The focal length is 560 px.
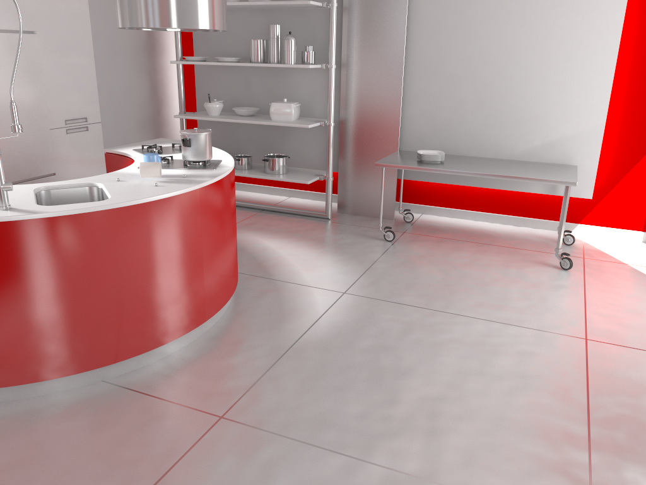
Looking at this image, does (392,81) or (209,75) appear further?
(209,75)

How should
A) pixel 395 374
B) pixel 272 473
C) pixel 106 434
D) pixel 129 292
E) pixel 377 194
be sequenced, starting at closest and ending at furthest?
pixel 272 473
pixel 106 434
pixel 129 292
pixel 395 374
pixel 377 194

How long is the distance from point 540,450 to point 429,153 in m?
2.93

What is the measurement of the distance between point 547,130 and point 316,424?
11.4 ft

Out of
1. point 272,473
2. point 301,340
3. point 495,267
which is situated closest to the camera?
point 272,473

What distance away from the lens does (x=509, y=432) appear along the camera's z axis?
7.93 feet

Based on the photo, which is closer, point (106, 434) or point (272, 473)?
point (272, 473)

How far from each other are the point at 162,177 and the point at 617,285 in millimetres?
3211

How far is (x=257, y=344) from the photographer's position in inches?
122

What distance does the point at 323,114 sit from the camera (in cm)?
551

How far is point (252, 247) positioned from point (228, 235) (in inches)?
51.6

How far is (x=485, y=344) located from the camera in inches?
124

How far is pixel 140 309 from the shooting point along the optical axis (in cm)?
274

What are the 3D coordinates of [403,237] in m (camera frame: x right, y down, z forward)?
(0.71, -0.04, 4.95)

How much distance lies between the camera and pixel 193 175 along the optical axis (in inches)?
122

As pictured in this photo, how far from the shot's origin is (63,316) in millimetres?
2509

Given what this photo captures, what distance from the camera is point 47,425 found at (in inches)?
94.7

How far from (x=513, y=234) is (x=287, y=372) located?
305 cm

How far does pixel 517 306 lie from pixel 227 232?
75.6 inches

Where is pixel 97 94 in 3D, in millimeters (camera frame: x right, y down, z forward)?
(-2126, -1395, 5274)

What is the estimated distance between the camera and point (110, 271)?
2.58m

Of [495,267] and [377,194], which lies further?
[377,194]

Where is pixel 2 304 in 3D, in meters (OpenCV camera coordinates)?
(-1.37, 0.26, 2.39)
